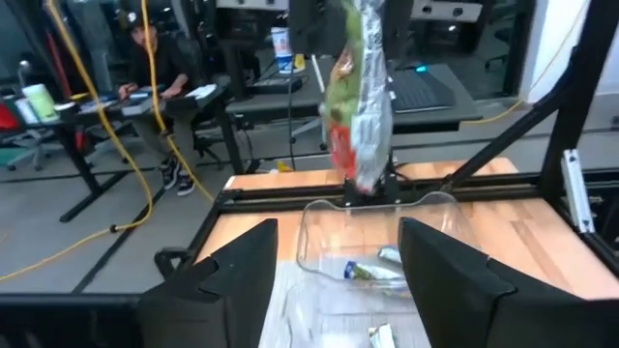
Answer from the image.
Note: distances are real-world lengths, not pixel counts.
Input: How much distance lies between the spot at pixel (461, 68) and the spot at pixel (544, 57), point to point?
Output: 0.90 meters.
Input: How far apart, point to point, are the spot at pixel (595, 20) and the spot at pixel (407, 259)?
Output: 0.61 meters.
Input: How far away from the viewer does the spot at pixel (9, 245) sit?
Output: 2.43 meters.
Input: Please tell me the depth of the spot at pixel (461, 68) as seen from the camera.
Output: 3.71 meters.
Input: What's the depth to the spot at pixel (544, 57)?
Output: 2.92 meters.
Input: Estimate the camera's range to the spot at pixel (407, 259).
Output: 0.10 meters.
